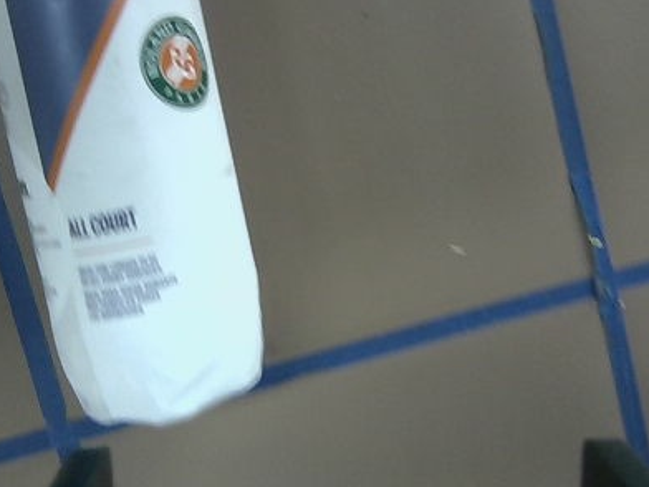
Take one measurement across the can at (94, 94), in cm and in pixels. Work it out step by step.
Actual size ≈ 6.9 cm
Opposite edges: (3, 116), (213, 66)
Size in the image = √((213 - 3)² + (116 - 66)²) = 216 px
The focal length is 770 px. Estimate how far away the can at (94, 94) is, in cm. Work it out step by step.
Depth = focal length × actual size / size in the image = 770 × 6.9 / 216 = 24.6 cm
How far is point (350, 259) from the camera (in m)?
0.32
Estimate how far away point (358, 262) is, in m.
0.32
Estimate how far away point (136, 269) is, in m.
0.24
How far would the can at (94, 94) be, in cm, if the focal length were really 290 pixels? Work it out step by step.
Depth = focal length × actual size / size in the image = 290 × 6.9 / 216 = 9.3 cm
